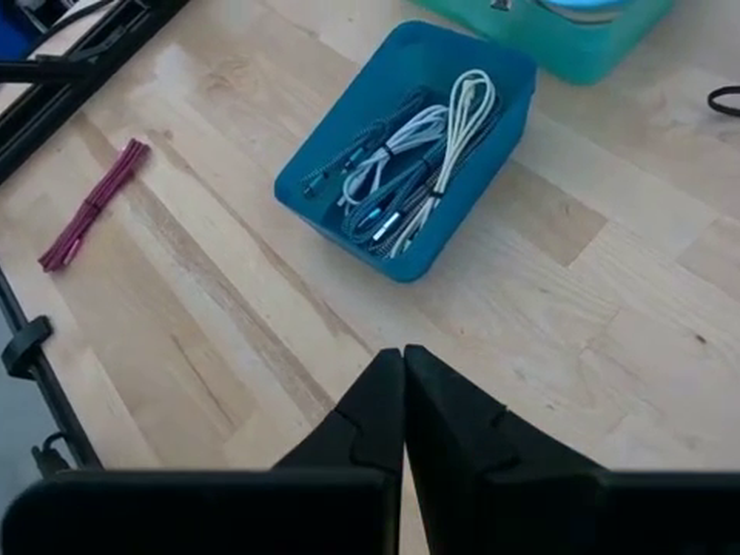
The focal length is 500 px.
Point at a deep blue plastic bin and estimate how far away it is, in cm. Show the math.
Location: (426, 54)
Edge pixels: (347, 90), (484, 187)
Apparent size = sqrt((484 - 347)^2 + (187 - 90)^2) = 168 px
Real size: about 13.3 cm
Distance from the camera = focal length * real size / apparent size = 500 * 13.3 / 168 = 39.6 cm
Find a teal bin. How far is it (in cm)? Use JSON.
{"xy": [575, 48], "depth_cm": 38.2}
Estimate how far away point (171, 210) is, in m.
0.507
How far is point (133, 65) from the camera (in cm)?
61.7
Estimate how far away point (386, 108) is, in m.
0.432
